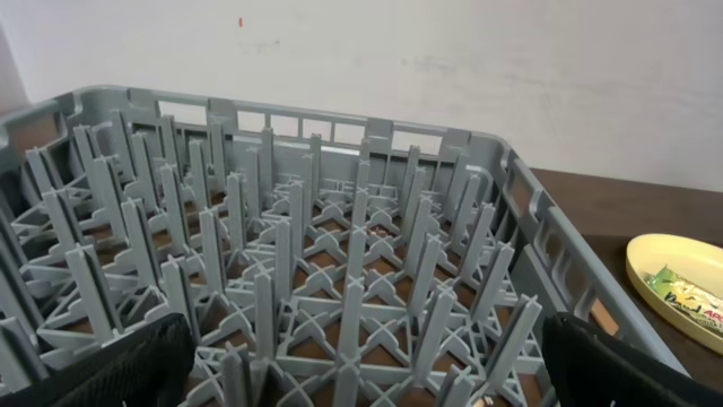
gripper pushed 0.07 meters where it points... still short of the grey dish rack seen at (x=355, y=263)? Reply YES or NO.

YES

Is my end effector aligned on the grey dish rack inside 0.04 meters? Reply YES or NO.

NO

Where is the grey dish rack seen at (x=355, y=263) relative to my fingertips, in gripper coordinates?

left 0.006 meters / down 0.083 meters / forward 0.148 meters

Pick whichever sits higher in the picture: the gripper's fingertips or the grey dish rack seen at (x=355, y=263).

the grey dish rack seen at (x=355, y=263)

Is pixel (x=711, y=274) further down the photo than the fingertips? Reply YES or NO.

NO

